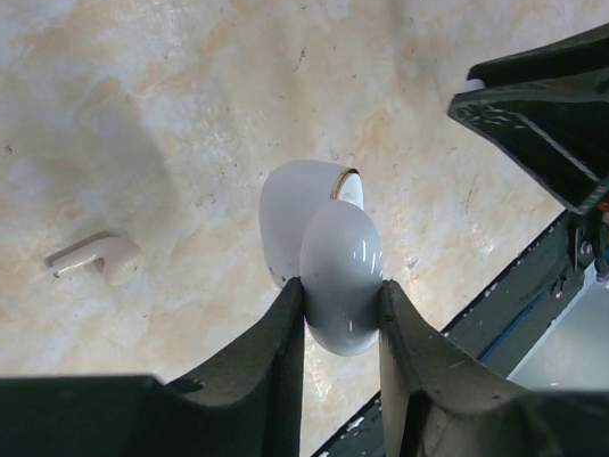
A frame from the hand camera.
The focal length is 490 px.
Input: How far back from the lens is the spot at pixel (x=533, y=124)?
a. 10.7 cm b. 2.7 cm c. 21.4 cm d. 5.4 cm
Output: c
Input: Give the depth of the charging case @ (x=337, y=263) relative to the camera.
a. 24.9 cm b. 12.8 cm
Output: b
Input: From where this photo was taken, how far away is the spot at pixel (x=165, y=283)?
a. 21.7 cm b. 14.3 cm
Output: a
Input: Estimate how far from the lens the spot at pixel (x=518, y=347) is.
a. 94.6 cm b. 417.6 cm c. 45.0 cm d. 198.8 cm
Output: c
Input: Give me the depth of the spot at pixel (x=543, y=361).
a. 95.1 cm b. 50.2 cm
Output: b
